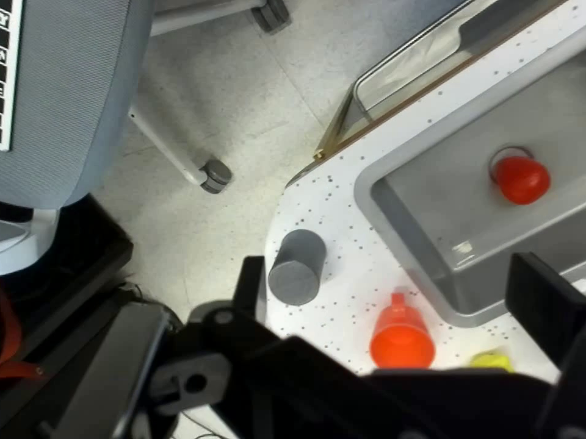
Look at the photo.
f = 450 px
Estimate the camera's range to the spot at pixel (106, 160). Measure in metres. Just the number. 0.575
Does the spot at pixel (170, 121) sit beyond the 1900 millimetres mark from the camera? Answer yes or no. No.
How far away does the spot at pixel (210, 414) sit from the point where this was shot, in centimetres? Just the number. 133.5
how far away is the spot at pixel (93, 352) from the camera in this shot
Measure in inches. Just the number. 40.9
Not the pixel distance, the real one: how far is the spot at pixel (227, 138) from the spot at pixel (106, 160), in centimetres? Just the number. 44.2
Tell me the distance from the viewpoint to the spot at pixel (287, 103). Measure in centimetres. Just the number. 93.5
